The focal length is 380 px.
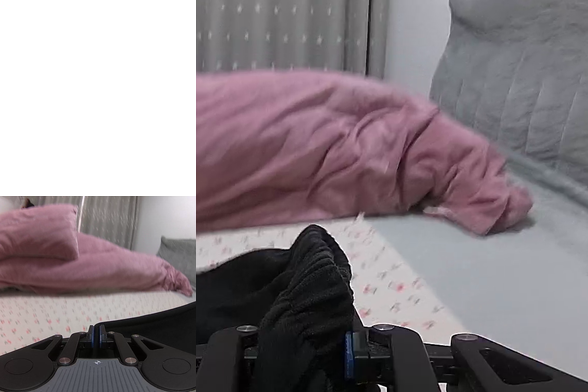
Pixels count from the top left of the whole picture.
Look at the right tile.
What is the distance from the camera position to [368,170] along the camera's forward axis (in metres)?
0.627

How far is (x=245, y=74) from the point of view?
623mm

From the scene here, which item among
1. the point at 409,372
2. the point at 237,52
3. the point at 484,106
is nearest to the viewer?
the point at 409,372

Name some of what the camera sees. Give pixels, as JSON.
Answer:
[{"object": "bunched waistband", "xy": [314, 284]}]

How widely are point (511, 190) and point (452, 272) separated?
24.6cm

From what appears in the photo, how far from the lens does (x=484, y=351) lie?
8.6 centimetres

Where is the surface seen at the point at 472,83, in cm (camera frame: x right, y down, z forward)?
(29.9, -40.5, 132.0)

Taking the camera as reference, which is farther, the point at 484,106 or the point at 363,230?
the point at 484,106

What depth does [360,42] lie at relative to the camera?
2227 mm

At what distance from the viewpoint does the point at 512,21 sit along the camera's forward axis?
3.795 feet

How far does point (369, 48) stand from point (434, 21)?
58.9 cm

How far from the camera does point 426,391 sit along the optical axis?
0.214 feet

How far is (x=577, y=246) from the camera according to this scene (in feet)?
2.048

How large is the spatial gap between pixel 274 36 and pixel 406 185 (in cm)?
178.8

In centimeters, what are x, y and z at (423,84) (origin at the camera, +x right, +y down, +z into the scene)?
(17.8, -59.2, 196.6)

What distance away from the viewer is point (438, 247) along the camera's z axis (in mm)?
558

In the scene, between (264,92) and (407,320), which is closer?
(407,320)

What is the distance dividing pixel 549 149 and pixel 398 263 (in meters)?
0.656
